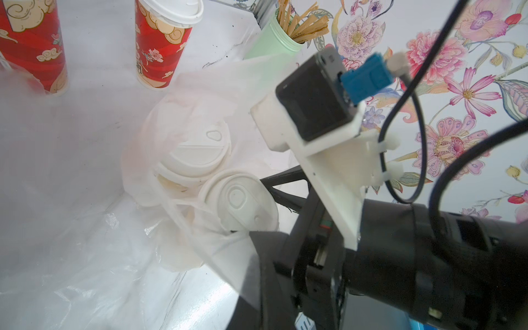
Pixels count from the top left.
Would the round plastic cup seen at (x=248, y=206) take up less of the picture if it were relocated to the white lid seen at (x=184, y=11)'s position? Yes.
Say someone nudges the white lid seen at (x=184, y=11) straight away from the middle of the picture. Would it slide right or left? Left.
